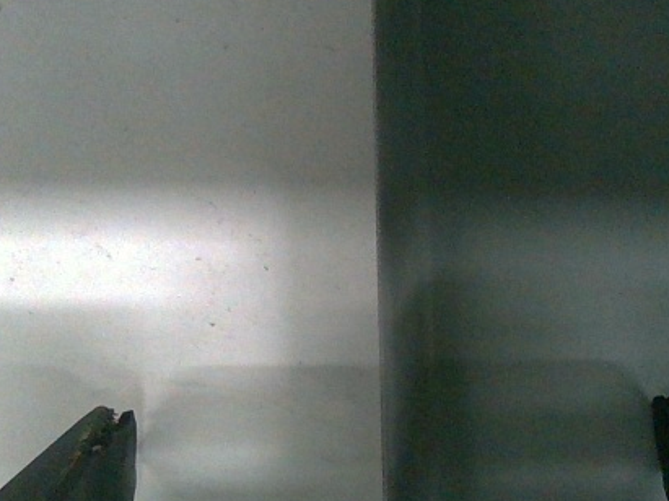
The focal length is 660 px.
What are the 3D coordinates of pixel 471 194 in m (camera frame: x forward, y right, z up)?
(0.110, 0.023, 0.009)

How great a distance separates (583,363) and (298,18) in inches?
2.97

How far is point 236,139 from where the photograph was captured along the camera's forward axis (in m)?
0.113

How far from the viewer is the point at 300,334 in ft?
0.347

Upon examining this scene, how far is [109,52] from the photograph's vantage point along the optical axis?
11.5 centimetres

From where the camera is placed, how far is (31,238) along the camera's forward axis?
110 millimetres

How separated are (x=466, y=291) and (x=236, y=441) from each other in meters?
0.045

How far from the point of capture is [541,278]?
108 mm

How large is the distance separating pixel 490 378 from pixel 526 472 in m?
0.016

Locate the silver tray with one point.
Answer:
(577, 197)

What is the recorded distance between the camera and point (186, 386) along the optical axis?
0.107 m

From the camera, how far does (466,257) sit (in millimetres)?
108

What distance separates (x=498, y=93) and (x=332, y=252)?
0.039 metres

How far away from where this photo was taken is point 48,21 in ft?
0.380

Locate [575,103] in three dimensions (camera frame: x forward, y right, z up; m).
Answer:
(0.113, 0.041, 0.025)
